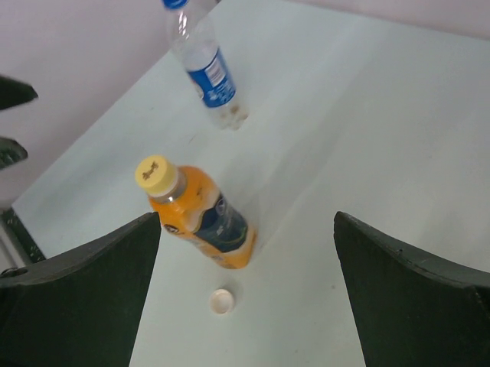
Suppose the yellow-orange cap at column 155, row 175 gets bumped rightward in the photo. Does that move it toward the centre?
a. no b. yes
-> b
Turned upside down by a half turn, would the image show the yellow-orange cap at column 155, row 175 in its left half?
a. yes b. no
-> b
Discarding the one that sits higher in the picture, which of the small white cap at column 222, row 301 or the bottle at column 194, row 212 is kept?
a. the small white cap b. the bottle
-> a
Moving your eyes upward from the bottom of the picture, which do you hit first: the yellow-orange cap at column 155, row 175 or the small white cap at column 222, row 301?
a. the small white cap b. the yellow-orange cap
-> a
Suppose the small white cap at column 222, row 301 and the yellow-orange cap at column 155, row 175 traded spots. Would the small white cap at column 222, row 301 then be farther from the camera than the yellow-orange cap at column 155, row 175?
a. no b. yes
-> a
